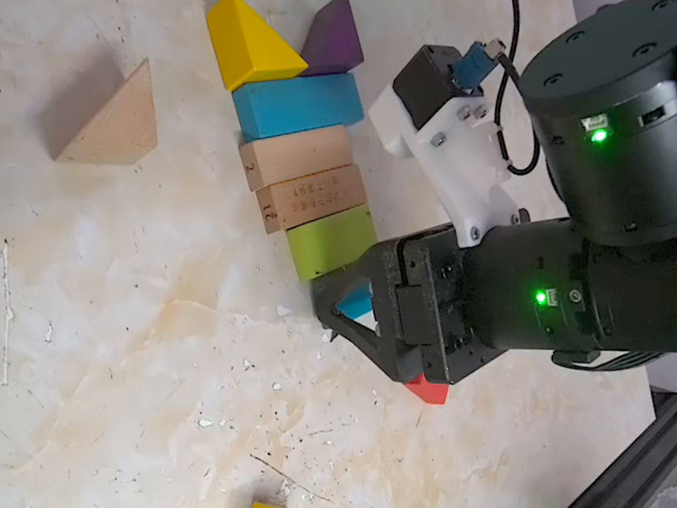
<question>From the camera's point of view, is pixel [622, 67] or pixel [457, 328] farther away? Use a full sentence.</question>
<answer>Seen from the camera, of pixel [457, 328] and pixel [622, 67] the further one is pixel [457, 328].</answer>
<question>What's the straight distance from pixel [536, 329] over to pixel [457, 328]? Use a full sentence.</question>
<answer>The distance of pixel [536, 329] from pixel [457, 328] is about 0.04 metres.</answer>
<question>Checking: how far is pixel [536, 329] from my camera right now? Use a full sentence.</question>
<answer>The camera is separated from pixel [536, 329] by 0.26 metres.</answer>
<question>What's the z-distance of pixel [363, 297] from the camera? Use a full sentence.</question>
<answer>The camera is separated from pixel [363, 297] by 0.34 metres.</answer>
